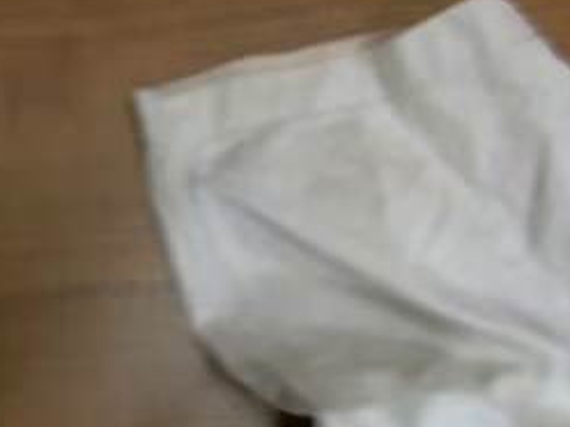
the spot at x=279, y=200 depth value = 0.369 metres
estimated 3D distance, the spot at x=148, y=311 to the spot at x=412, y=377 = 0.131 metres
the spot at x=412, y=377 camera range = 0.358 metres
range to the spot at x=185, y=115 = 0.369 metres
the spot at x=371, y=398 camera depth = 0.349 metres
